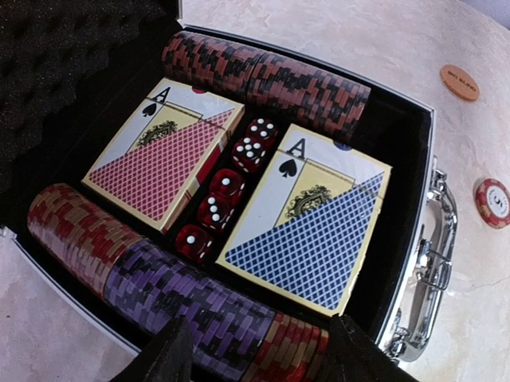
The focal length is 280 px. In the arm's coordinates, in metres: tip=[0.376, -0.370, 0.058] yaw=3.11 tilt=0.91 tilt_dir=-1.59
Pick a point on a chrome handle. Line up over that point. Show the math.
Chrome handle: pixel (433, 270)
Going straight down, the gripper lands at: (259, 329)
Gap right in the image ≈ 0.099 m
Gap up in the image ≈ 0.020 m
Image right, in the arm's axes = (cos(yaw), sin(yaw)) = (cos(3.11), sin(3.11)) = (-1.000, 0.032)
Image up, in the arm's axes = (-sin(yaw), cos(yaw)) = (-0.032, -1.000)
Move = gap right × image right + gap up × image up = 0.099 × (-1.000, 0.032) + 0.020 × (-0.032, -1.000) = (-0.100, -0.017) m
New position = tip + move = (0.376, -0.370) + (-0.100, -0.017) = (0.276, -0.387) m
Distance to move = √((-0.100)² + (-0.017)²) = 0.101 m
Lined up before the move (within 0.02 m)? 0.101 ≥ 0.02, so no
